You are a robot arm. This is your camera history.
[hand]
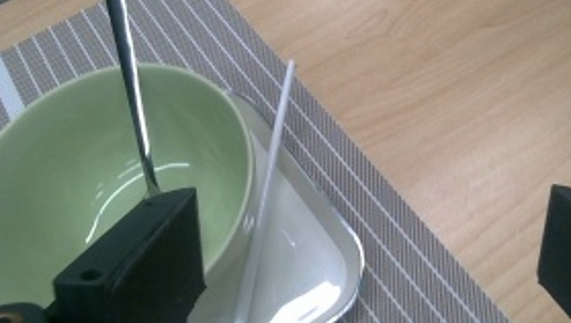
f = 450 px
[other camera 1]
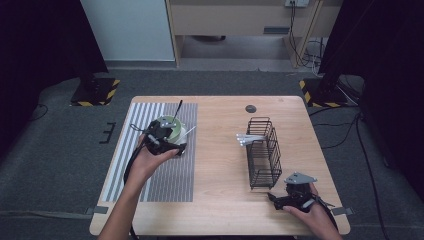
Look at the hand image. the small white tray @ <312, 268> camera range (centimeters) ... 22
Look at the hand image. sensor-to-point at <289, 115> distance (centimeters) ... 27
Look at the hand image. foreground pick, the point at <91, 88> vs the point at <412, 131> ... point at <91, 88>
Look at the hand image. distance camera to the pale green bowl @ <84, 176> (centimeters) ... 23
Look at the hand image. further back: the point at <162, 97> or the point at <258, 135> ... point at <258, 135>
